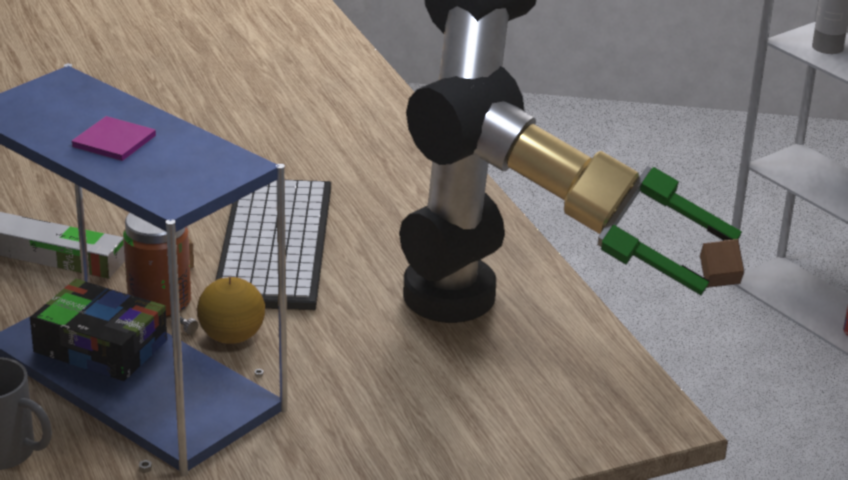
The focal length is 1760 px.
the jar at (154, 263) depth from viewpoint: 2.1 m
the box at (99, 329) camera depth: 2.0 m
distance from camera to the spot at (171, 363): 2.1 m
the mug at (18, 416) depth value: 1.9 m
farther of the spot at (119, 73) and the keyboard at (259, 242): the spot at (119, 73)
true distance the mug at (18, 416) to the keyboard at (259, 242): 0.5 m
